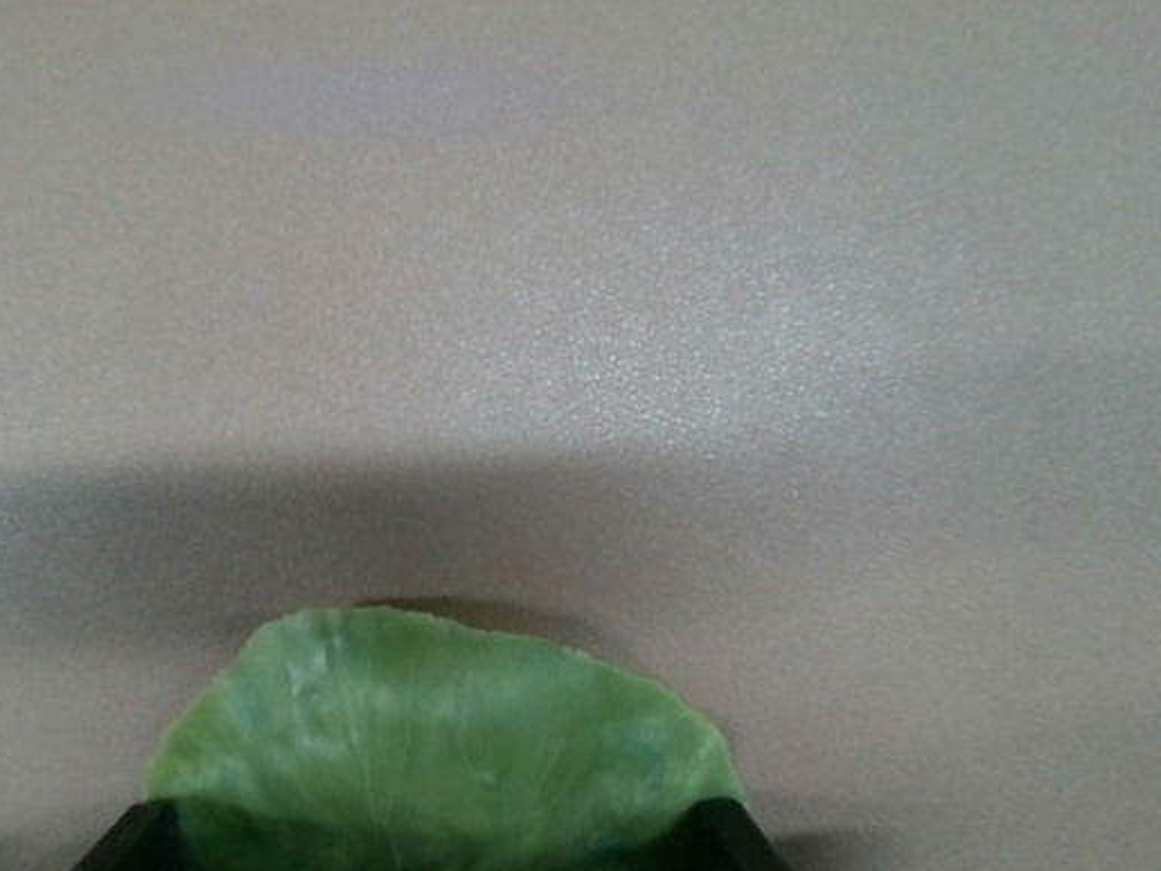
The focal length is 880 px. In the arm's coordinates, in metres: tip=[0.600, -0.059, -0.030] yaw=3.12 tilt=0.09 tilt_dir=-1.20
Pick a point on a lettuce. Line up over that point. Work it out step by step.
Lettuce: pixel (438, 824)
Spot straight below the gripper: (441, 806)
Gap right in the image ≈ 0.003 m
Gap up in the image ≈ 0.012 m, ignoring height (the point only appears below the landing spot because of the viewpoint)
Image right, in the arm's axes = (cos(yaw), sin(yaw)) = (cos(3.12), sin(3.12)) = (-1.000, 0.022)
Image up, in the arm's axes = (-sin(yaw), cos(yaw)) = (-0.022, -1.000)
Move = gap right · image right + gap up · image up = 0.003 · (-1.000, 0.022) + 0.012 · (-0.022, -1.000) = (-0.003, -0.012) m
New position = tip + move = (0.600, -0.059) + (-0.003, -0.012) = (0.597, -0.071) m
Distance to move = √((-0.003)² + (-0.012)²) = 0.012 m
Lined up before the move (within 0.02 m)? 0.012 < 0.02, so yes
